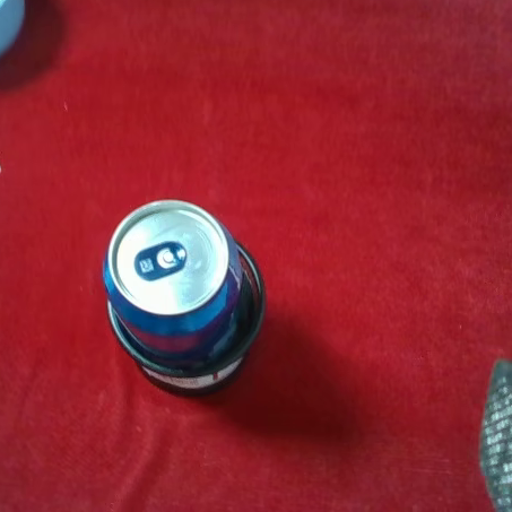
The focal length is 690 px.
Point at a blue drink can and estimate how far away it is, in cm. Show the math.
Location: (171, 269)
Edge pixels: (104, 271), (239, 290)
Apparent size = √((239 − 104)² + (290 − 271)²) = 136 px
True size ≈ 6.3 cm
Distance from the camera = focal length × true size ÷ apparent size = 690 × 6.3 ÷ 136 = 32.0 cm
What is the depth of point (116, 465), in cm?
44.1
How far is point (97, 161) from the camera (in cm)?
51.1
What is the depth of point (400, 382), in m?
0.46
